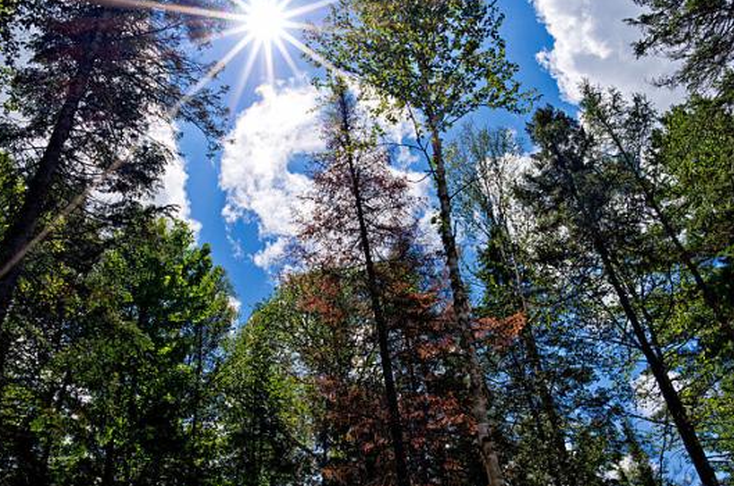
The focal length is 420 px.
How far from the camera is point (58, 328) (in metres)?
11.7

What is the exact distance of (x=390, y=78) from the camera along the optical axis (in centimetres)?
836

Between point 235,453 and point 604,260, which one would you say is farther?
point 235,453

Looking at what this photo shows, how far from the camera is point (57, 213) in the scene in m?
9.02

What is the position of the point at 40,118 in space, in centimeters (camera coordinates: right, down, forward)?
(-722, -274, 902)

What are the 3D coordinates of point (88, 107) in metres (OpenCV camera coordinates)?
(-6.14, -2.97, 9.02)

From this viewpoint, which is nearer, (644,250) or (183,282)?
(644,250)

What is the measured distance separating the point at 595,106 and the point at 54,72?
1600 centimetres

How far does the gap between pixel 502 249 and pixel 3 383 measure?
1455 centimetres

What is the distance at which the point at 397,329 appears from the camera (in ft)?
39.1

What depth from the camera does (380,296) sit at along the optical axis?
37.4ft

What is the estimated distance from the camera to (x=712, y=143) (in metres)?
7.83

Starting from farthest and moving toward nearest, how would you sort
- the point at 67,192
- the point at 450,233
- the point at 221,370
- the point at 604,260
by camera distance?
the point at 221,370 > the point at 604,260 > the point at 67,192 > the point at 450,233

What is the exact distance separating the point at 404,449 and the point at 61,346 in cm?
904

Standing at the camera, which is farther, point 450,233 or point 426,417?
point 426,417

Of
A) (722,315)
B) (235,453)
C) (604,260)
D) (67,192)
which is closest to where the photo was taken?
(67,192)

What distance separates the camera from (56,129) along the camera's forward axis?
334 inches

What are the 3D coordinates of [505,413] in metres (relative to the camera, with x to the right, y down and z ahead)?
(4.52, 5.58, 14.00)

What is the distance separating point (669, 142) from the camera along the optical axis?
1420 centimetres

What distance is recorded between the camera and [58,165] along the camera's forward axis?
864 centimetres

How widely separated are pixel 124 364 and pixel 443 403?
9.42m

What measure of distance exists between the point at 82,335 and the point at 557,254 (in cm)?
1405

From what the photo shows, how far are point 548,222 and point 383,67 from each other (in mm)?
9764
